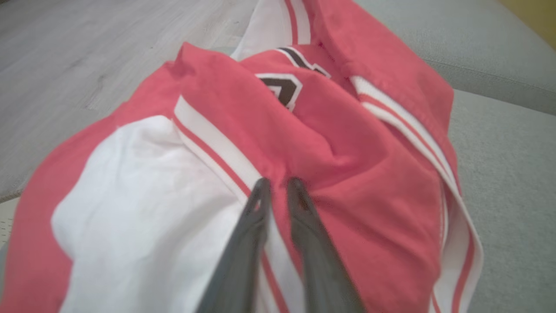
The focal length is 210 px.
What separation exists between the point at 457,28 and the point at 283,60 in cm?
49.6

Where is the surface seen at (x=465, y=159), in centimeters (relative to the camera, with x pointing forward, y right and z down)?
(17.7, 16.1, -0.5)

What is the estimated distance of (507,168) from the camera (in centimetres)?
17.5

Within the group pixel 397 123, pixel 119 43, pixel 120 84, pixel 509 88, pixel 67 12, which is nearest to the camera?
pixel 397 123

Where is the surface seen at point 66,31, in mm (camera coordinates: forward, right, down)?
(934, -1000, -634)

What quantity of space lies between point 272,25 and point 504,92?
50.2 centimetres

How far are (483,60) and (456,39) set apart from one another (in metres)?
0.06

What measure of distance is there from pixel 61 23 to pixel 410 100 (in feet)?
5.25

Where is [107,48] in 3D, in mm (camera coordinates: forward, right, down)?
(879, -736, -509)

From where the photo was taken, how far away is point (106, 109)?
687mm

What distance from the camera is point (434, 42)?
0.38m

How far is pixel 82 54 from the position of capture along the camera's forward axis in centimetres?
84.5

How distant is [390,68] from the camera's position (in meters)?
0.10

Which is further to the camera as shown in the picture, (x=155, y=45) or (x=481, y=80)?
(x=155, y=45)

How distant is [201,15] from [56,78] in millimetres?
723

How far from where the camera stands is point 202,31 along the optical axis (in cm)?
100.7

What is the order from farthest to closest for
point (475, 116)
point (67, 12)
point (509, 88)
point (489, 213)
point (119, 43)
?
point (67, 12) > point (119, 43) > point (509, 88) > point (475, 116) > point (489, 213)

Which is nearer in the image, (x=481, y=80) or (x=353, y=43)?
(x=353, y=43)

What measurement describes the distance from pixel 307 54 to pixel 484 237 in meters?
0.17

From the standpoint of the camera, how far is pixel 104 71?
31.15 inches

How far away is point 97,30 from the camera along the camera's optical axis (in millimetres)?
950

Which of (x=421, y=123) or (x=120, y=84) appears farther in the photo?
(x=120, y=84)

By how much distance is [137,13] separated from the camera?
1068 mm
